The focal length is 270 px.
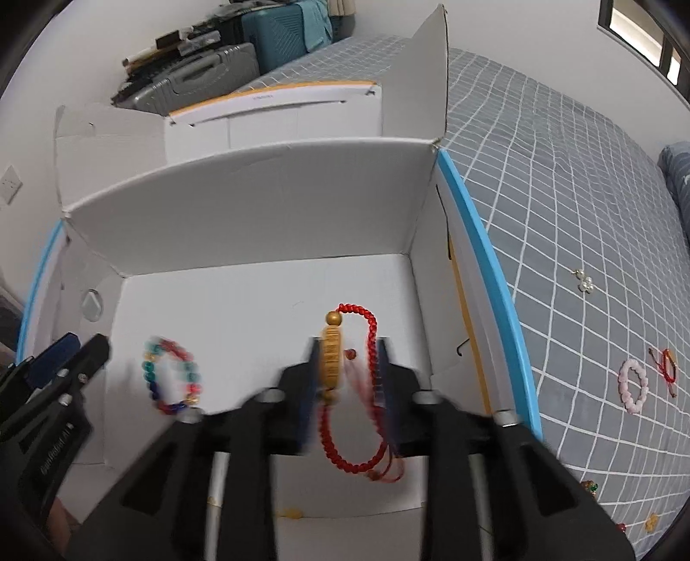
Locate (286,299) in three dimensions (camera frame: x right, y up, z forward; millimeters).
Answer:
(-56, -16, 222)

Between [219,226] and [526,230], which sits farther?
[526,230]

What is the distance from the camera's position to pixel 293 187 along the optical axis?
16.8 cm

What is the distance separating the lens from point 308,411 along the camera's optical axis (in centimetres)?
7.5

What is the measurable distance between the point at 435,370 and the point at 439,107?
0.598 feet

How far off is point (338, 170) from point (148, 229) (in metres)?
0.170

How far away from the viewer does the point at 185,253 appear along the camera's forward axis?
0.700 ft

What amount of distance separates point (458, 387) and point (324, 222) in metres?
0.150

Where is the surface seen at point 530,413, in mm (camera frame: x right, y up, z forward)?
(67, -50, 74)

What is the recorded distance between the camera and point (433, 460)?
52mm

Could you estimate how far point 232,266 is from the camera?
238mm

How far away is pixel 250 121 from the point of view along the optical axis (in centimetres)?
31.3

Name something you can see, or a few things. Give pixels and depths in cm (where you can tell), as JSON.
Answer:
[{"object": "long wooden bead", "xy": [331, 354]}, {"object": "red cord bracelet", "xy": [666, 367]}, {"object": "box", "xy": [259, 207], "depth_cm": 18.0}, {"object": "beaded bracelet", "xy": [173, 376]}, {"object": "pink bead bracelet", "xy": [633, 384]}, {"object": "grey checked cover", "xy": [561, 216], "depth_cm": 29.9}]

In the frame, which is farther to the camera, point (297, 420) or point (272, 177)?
point (272, 177)

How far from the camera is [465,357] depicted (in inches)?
5.10

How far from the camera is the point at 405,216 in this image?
20.0 cm

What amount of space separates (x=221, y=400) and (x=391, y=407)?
0.539 feet

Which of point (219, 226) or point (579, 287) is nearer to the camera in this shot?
point (219, 226)
